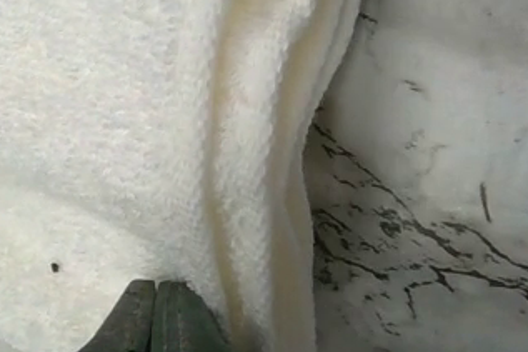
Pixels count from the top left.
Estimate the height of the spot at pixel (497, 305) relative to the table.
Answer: About 0.0 inches
